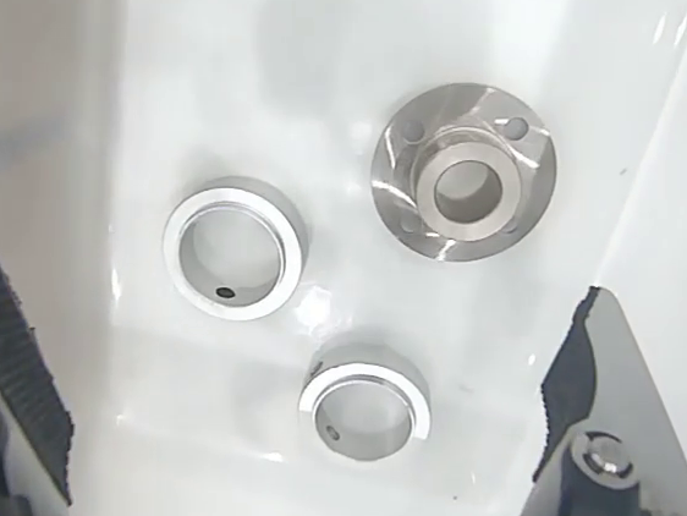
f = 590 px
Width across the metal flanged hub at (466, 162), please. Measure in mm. ~55 millimeters
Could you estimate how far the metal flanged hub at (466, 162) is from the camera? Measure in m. ~0.165 meters
